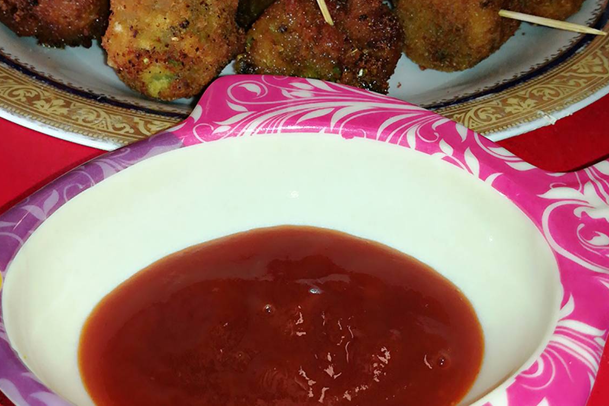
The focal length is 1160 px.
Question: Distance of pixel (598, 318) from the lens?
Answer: Its depth is about 22.9 cm.

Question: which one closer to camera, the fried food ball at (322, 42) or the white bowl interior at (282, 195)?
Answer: The white bowl interior is in front.

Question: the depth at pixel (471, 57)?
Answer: I'd say 37.8 cm.

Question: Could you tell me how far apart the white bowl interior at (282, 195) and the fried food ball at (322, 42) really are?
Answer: Looks like 8.4 cm.

